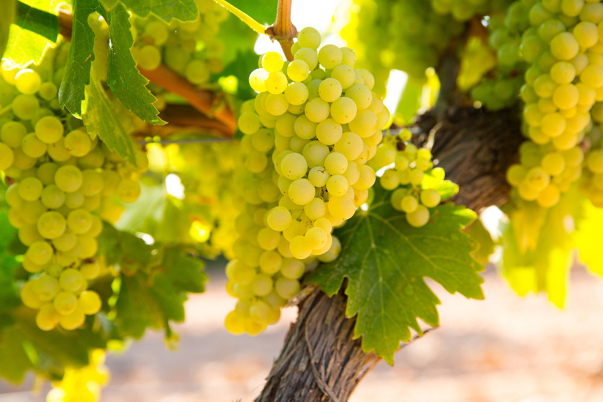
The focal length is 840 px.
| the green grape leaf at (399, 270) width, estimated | 9 cm |
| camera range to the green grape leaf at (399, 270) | 47 cm |
